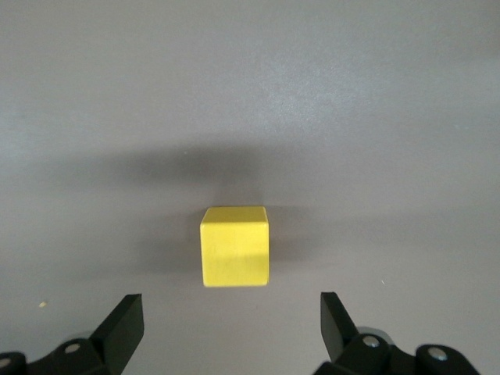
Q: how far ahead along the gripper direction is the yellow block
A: 5.3 cm.
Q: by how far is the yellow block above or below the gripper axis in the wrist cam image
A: 2.3 cm up.
